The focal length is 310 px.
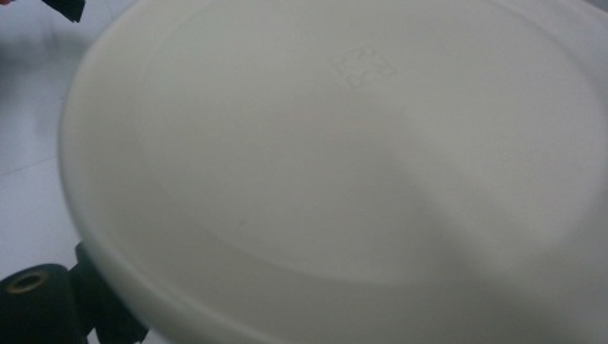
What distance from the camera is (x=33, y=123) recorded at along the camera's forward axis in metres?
0.233

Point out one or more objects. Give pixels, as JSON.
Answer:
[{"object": "bowl", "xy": [344, 165]}]

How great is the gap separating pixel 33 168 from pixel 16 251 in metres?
0.061

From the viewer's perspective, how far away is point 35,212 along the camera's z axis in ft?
0.624

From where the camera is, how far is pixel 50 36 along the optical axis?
29.4cm

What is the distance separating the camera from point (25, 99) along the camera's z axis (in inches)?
9.73

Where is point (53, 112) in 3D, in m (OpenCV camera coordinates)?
(-0.193, -0.046, 0.239)

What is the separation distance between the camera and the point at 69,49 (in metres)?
0.285

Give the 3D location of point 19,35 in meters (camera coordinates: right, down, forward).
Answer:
(-0.269, -0.130, 0.294)

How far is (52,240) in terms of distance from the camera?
0.180 m

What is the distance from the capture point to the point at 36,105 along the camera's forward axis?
24.4 cm

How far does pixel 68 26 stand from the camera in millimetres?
304
